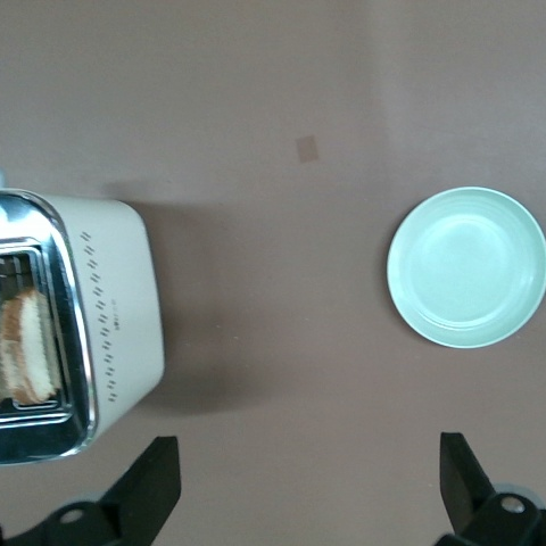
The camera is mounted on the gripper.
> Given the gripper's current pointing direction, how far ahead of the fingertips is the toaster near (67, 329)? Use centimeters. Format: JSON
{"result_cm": 22}
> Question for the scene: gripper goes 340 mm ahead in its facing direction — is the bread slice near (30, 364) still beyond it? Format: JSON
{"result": false}
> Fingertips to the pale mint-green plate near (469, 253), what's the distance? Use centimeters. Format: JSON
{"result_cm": 44}
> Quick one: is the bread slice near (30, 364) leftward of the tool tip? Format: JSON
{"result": true}
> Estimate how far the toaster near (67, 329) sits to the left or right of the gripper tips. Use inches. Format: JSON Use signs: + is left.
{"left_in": 9}
